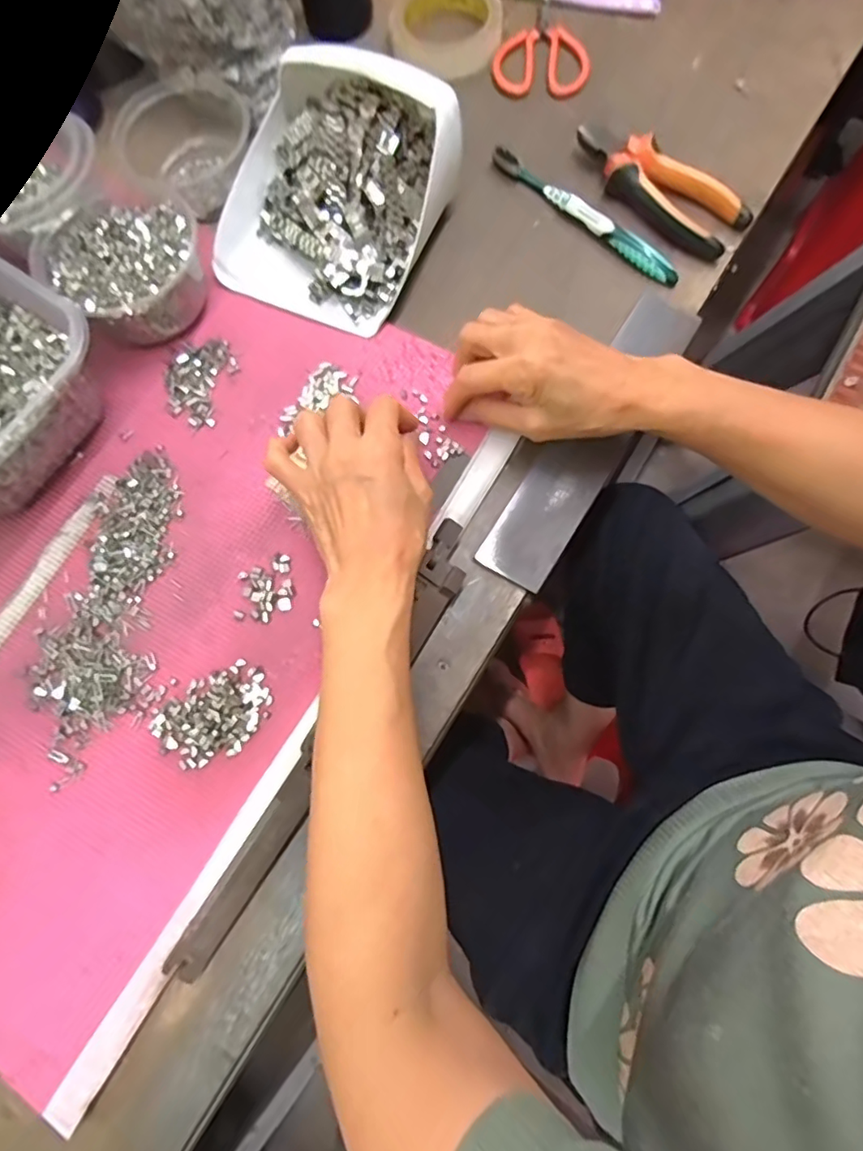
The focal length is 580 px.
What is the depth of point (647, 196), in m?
0.448
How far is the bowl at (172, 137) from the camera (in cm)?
47.6
